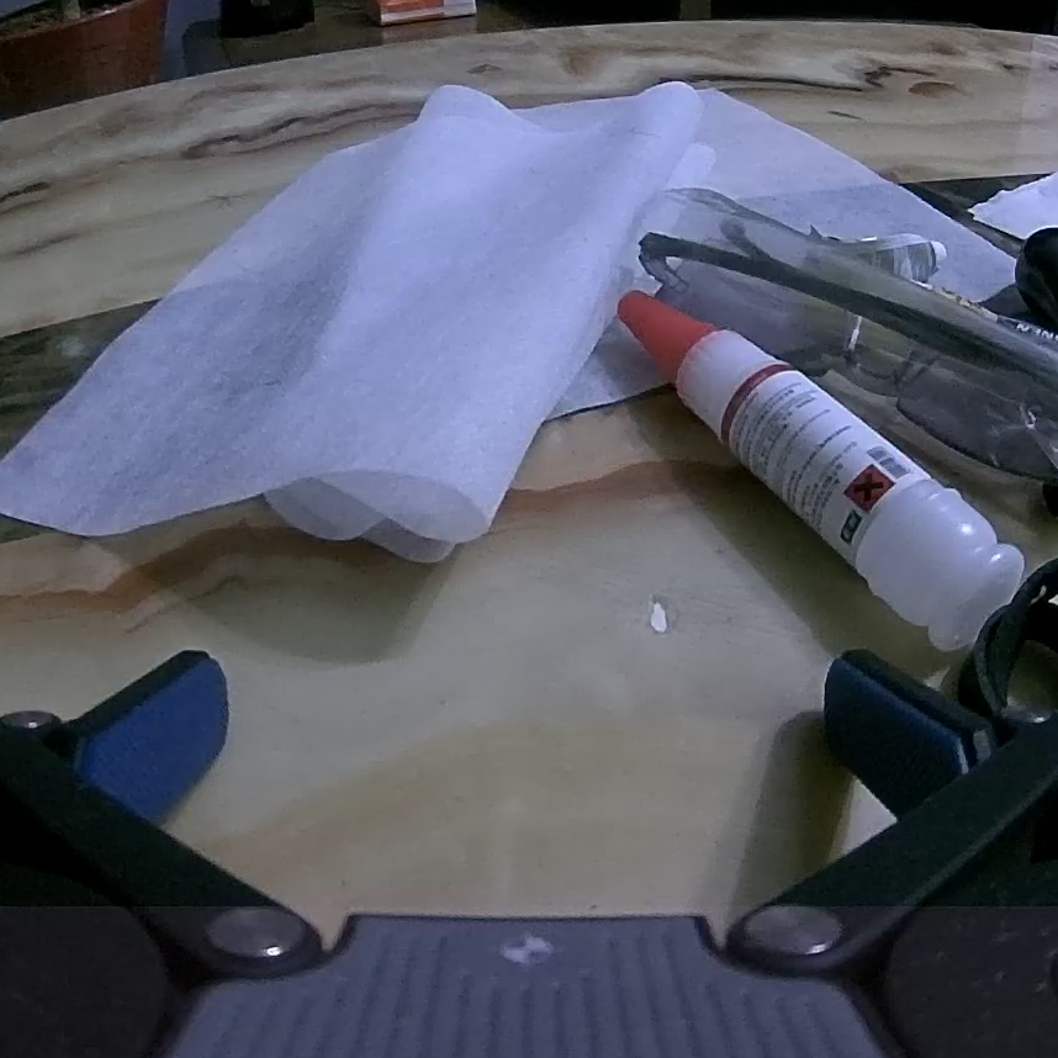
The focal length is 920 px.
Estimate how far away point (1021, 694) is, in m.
0.16
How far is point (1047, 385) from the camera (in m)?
0.18
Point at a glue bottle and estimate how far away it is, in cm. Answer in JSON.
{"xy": [913, 538], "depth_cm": 15.9}
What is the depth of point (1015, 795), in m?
0.07
